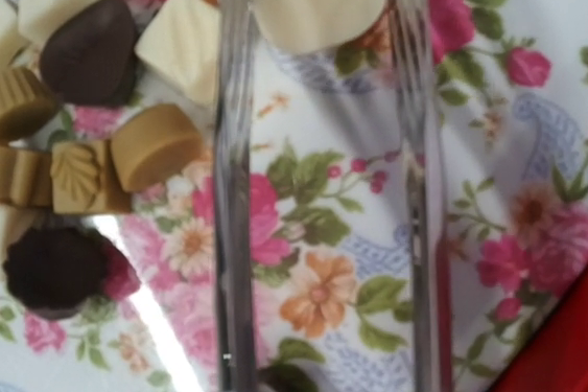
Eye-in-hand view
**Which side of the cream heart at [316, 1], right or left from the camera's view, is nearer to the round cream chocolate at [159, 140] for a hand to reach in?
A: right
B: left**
B: left

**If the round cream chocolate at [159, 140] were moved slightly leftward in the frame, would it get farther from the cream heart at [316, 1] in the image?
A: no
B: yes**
B: yes

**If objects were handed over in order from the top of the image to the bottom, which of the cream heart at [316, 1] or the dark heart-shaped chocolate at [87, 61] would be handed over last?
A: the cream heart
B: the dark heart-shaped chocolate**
B: the dark heart-shaped chocolate

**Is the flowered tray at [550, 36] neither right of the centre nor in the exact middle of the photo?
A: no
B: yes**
A: no

